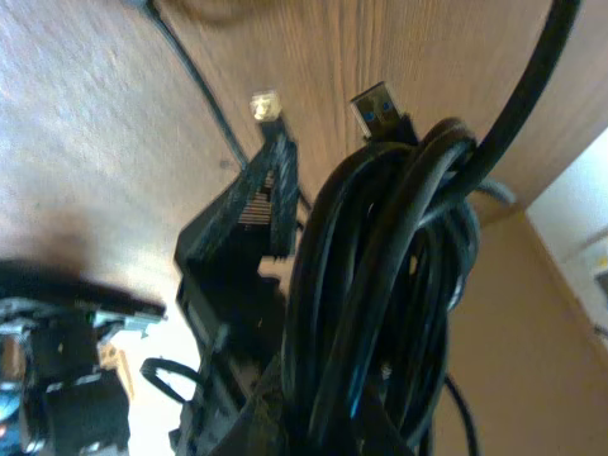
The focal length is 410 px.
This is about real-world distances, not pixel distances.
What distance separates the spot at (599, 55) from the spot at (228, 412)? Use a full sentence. The vector from the spot at (599, 55) to the spot at (228, 412) has a length of 18.4 in.
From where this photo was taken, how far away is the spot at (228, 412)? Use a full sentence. Seen from the camera, the spot at (228, 412) lies at a depth of 7.3 in.
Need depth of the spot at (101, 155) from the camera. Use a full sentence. The spot at (101, 155) appears at a camera distance of 11.2 in.
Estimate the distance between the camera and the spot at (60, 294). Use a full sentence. From the lens, the spot at (60, 294) is about 16.9 in away.
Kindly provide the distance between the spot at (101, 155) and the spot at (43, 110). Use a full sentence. The distance from the spot at (101, 155) to the spot at (43, 110) is 2.1 in.
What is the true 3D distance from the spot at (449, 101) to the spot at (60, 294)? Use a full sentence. The spot at (60, 294) lies at a distance from the spot at (449, 101) of about 16.9 in.
